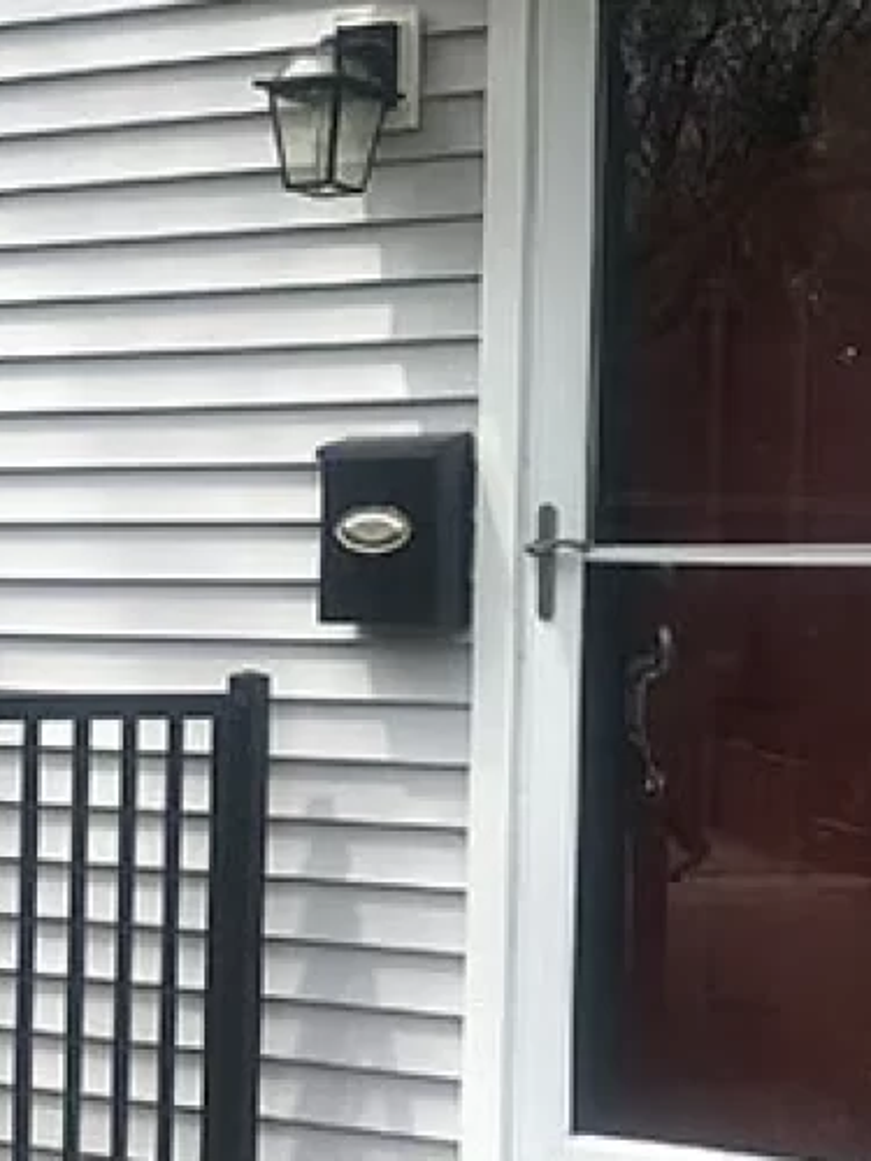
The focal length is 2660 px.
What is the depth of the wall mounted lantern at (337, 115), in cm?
356.8
